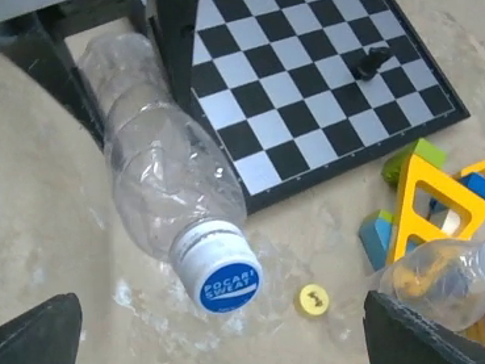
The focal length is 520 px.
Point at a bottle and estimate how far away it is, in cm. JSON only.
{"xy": [179, 199], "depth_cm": 21.4}
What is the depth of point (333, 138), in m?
0.521
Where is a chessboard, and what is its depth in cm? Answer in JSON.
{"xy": [296, 4], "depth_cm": 56.5}
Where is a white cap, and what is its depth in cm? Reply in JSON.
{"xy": [217, 267], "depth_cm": 18.8}
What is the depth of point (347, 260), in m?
0.505
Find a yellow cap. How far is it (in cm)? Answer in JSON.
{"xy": [313, 300], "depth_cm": 47.1}
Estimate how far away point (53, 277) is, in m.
0.421
